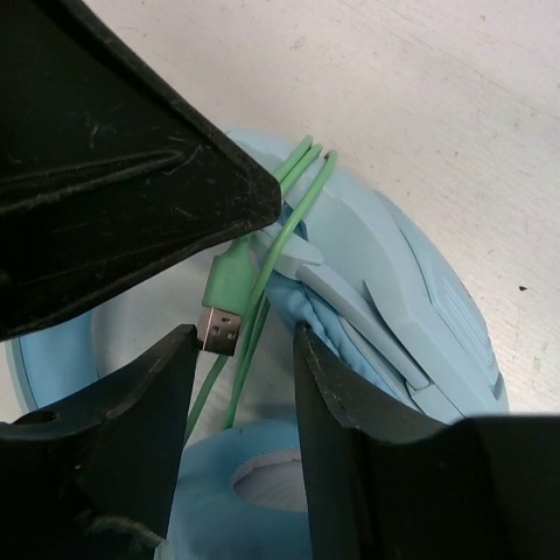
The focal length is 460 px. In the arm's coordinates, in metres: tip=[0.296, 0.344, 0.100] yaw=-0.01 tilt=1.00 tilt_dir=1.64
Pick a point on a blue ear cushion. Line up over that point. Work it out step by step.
Blue ear cushion: at (214, 525)
Where the gripper would land: (243, 337)
Gap right in the image ~ -0.007 m
Gap up in the image ~ -0.058 m
Image right, in the arm's axes = (cos(yaw), sin(yaw)) = (cos(-0.01), sin(-0.01)) = (1.000, -0.010)
Image up, in the arm's axes = (-sin(yaw), cos(yaw)) = (0.010, 1.000)
Move = gap right * image right + gap up * image up = -0.007 * (1.000, -0.010) + (-0.058) * (0.010, 1.000) = (-0.008, -0.058) m
New position = tip + move = (0.296, 0.344) + (-0.008, -0.058) = (0.288, 0.286) m
Distance to move = sqrt((-0.008)**2 + (-0.058)**2) = 0.059 m
Lined up before the move (within 0.02 m)? 0.059 >= 0.02, so no
